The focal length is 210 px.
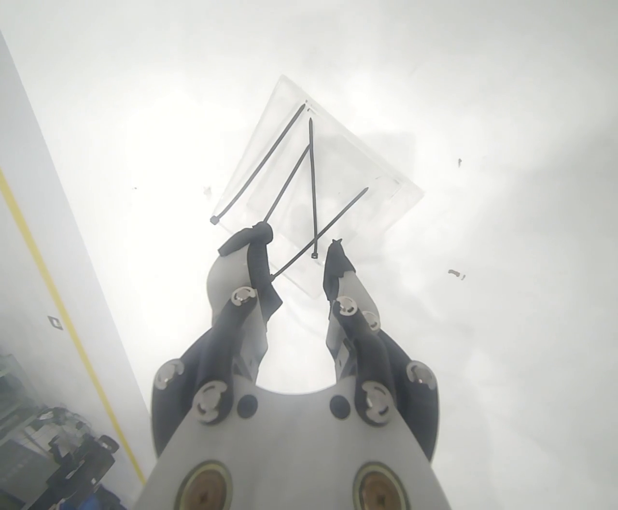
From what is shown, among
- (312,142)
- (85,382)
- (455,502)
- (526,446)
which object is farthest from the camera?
(85,382)

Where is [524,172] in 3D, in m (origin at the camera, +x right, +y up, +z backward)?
(0.134, 0.048, -0.127)

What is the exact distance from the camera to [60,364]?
2.076 meters

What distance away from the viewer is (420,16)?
116 mm

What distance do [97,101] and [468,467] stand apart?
50.2 cm

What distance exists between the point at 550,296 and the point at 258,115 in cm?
23.9

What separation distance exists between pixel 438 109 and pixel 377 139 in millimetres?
36

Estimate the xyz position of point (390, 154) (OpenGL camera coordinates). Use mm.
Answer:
(62, 66, -143)

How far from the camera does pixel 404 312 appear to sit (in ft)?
0.594

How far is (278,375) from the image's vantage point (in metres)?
0.257

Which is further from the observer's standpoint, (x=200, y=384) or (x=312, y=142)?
(x=312, y=142)

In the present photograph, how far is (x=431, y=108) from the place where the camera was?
0.129 m

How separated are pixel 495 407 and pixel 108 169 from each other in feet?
1.384

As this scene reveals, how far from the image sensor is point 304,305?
0.684ft

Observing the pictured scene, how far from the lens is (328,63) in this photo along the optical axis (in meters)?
0.134

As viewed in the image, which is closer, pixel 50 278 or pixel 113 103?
pixel 113 103

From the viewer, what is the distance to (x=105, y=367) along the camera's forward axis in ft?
6.112
